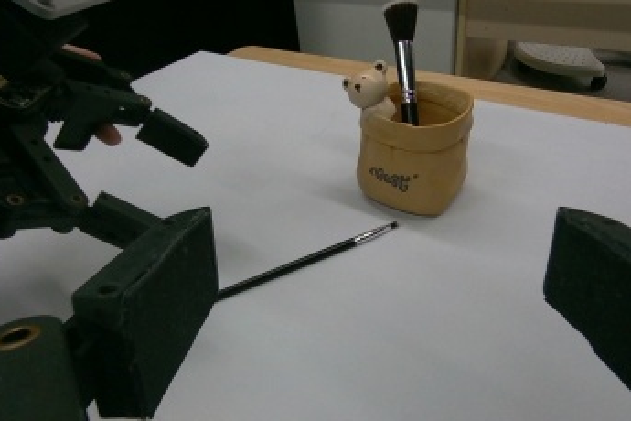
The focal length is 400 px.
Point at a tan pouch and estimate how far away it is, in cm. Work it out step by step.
Pixel: (412, 167)
Edge pixels: (361, 142), (465, 151)
Apparent size = √((465 − 361)² + (151 − 142)²) = 104 px
Actual size ≈ 7.2 cm
Depth = focal length × actual size / apparent size = 400 × 7.2 / 104 = 27.7 cm
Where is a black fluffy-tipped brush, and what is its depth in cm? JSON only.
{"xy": [401, 10], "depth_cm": 28.5}
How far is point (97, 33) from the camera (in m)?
1.148
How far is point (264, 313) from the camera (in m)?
0.244
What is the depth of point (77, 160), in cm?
42.3
